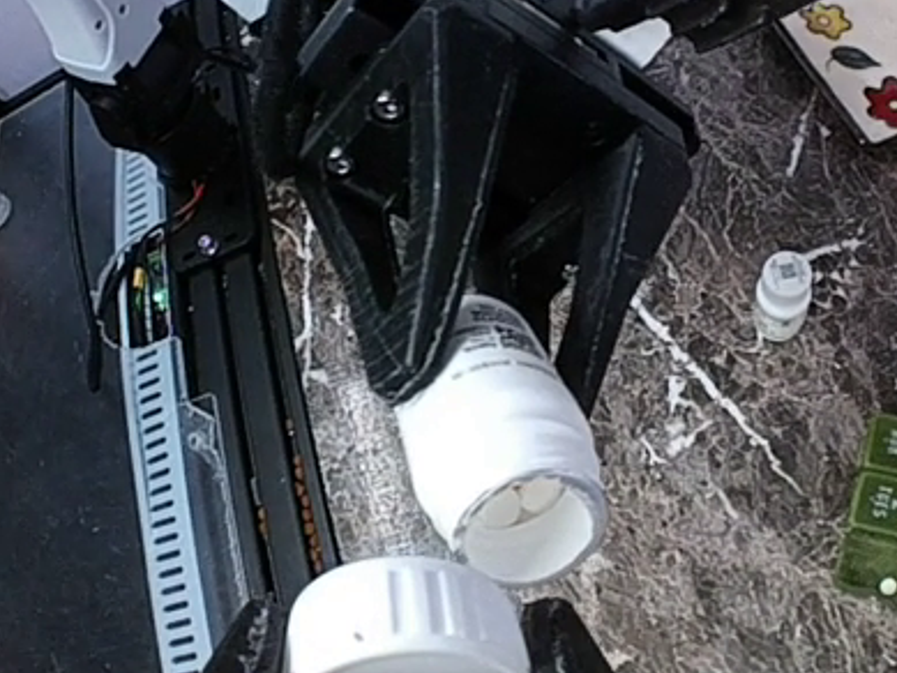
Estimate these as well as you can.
**Question:** The cap at pixel (406, 648) — depth? Roughly is fine.
**Answer:** about 7 centimeters

